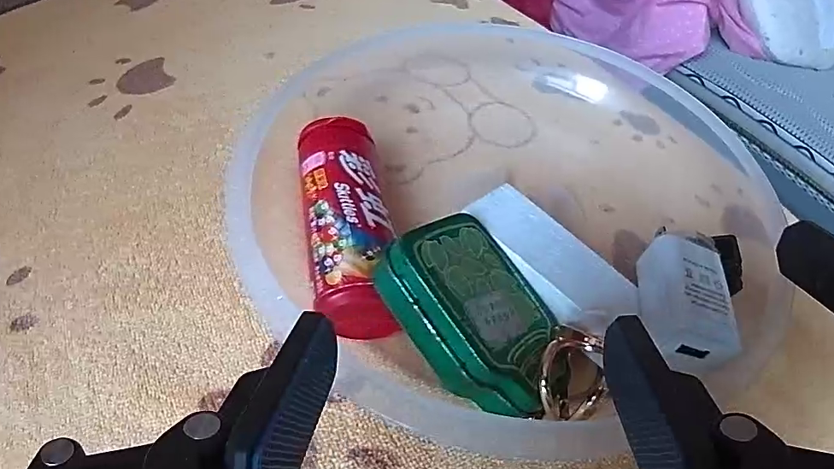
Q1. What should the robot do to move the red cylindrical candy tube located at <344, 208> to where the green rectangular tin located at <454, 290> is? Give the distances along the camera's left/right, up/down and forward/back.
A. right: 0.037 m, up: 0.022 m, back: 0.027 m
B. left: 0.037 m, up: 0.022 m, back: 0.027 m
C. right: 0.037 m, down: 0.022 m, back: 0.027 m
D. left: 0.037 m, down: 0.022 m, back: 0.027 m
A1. C

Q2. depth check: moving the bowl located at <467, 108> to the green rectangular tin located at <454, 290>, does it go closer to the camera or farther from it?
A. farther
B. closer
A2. B

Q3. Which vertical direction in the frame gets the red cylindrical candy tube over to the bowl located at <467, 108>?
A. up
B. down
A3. A

